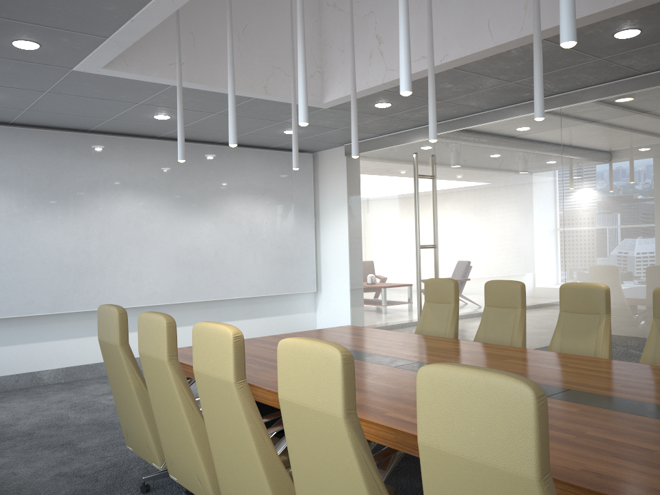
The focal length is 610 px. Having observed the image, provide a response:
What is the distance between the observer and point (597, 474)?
2.26 meters

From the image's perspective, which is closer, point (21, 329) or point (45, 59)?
point (45, 59)

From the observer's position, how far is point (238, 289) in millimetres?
9911

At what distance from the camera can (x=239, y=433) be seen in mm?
2958

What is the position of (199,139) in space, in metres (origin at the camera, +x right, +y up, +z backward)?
(-2.04, 1.68, -9.50)

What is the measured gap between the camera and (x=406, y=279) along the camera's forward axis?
30.4 ft

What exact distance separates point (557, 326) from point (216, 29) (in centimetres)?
451

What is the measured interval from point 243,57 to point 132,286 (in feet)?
13.0

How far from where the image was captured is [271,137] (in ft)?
30.9

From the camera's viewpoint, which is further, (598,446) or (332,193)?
(332,193)

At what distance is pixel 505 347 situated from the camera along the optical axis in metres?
5.02

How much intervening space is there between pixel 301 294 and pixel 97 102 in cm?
515

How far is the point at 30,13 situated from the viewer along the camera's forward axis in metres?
4.36

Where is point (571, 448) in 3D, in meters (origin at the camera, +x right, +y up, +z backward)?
(1.02, -0.85, -2.55)

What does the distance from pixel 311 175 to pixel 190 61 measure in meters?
4.82

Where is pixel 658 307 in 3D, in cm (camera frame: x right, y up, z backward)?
(253, -46, -466)

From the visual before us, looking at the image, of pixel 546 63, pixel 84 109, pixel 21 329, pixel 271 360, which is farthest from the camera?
pixel 21 329

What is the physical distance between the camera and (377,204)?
9.74m

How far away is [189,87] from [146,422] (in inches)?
144

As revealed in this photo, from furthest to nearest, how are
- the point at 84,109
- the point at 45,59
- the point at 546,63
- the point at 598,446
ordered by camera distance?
the point at 84,109 → the point at 546,63 → the point at 45,59 → the point at 598,446

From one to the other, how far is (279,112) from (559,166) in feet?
11.5

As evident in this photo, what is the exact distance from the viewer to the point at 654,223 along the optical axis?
6.38m

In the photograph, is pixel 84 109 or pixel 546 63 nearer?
pixel 546 63
